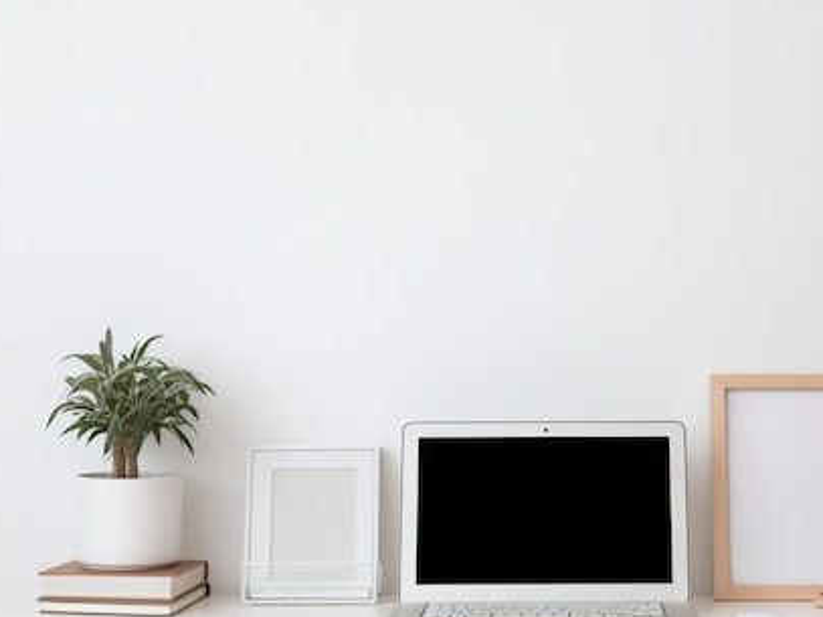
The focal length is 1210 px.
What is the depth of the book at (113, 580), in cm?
185.7
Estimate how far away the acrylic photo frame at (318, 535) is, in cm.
201.6
